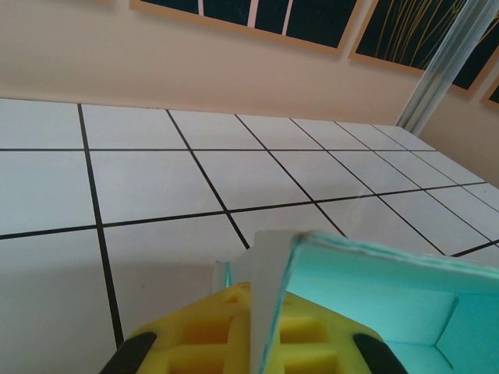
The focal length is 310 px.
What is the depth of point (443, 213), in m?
0.376
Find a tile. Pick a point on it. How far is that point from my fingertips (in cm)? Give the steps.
Where the fingertips would meet: pixel (252, 301), depth ≈ 9.4 cm
Tile: pixel (141, 185), depth ≈ 26.3 cm
Forward = object depth - fingertip depth = 26.3 - 9.4 = 16.9 cm
Right of the fingertips ≈ -9.2 cm
Down from the fingertips ≈ -3.7 cm
Total distance = √(forward² + right² + down²) = √(16.9² + (-9.2)² + (-3.7)²) = 19.6 cm
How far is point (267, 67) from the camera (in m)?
0.460
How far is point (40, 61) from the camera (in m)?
0.333
